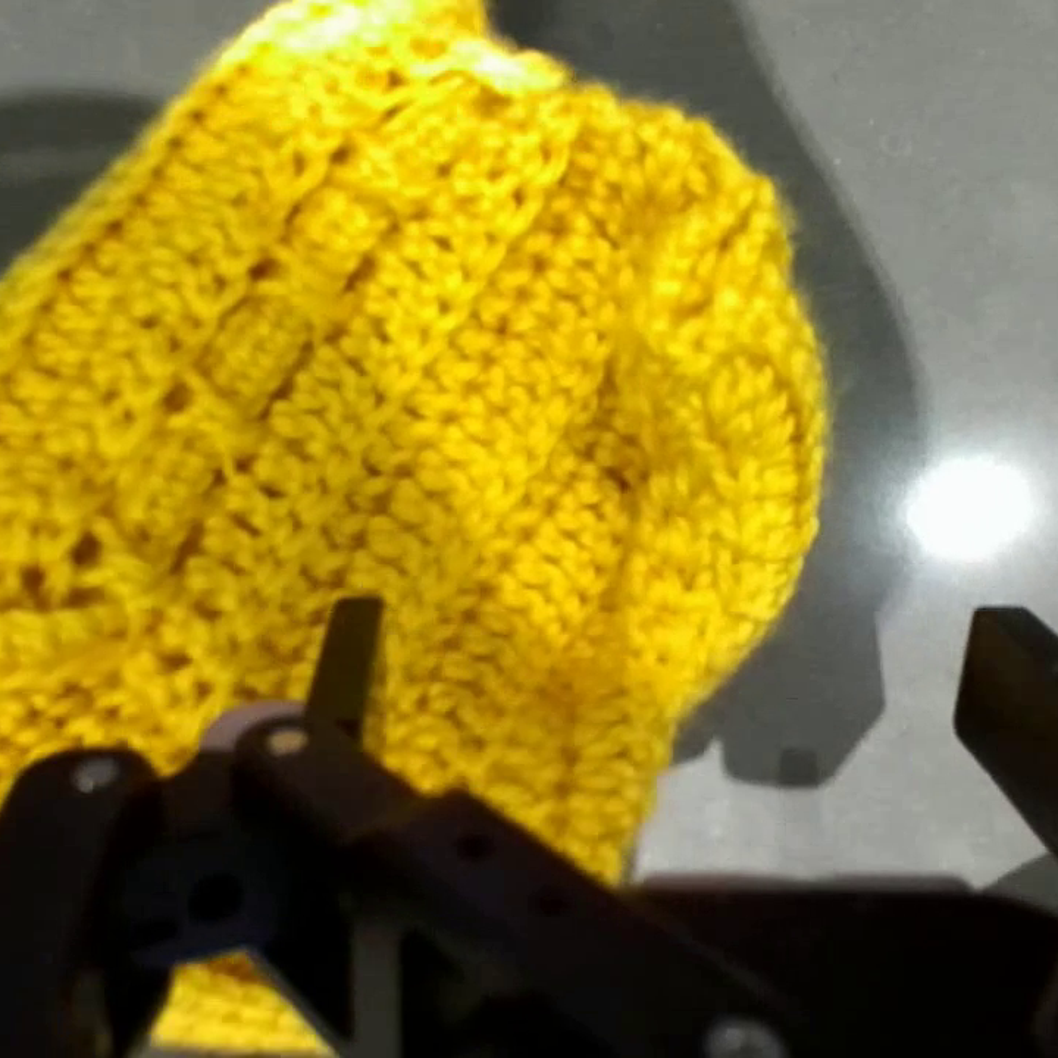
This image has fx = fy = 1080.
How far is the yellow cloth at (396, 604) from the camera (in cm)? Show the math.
True size ≈ 13.6 cm
Opposite edges: (24, 256), (635, 827)
Apparent size = √((635 - 24)² + (827 - 256)²) = 836 px
Distance from the camera = focal length · true size / apparent size = 1080 · 13.6 / 836 = 17.6 cm
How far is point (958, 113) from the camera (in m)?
0.26
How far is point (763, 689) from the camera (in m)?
0.23
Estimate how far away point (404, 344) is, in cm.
18.3
